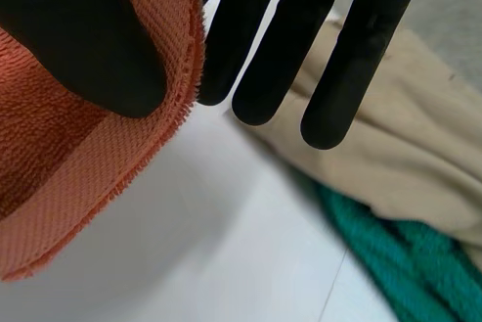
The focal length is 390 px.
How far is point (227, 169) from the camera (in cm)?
23.8
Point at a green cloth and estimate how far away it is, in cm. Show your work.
Position in the image: (415, 287)
Edges: (385, 296), (447, 237)
Size in the image = √((447 - 385)² + (296 - 237)²) = 86 px
Actual size ≈ 5.8 cm
Distance from the camera = focal length · actual size / size in the image = 390 · 5.8 / 86 = 26.3 cm
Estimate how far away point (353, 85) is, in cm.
12.9
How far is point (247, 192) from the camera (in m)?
0.240
